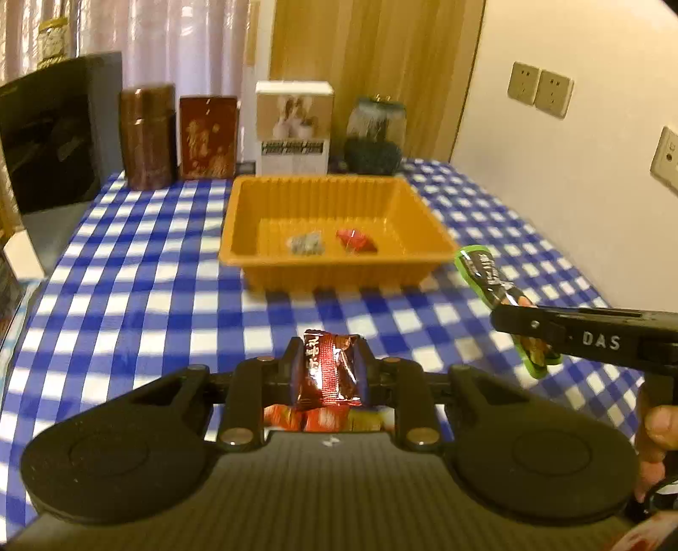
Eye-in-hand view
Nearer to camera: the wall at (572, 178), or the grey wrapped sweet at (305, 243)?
The grey wrapped sweet

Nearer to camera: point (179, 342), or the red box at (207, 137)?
Point (179, 342)

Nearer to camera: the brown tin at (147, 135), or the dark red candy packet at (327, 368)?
The dark red candy packet

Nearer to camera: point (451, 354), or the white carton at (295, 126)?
Point (451, 354)

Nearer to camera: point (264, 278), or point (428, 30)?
Point (264, 278)

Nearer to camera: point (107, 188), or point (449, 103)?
Point (107, 188)

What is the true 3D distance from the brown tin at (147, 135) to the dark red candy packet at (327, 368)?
53 cm

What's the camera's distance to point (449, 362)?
31 cm

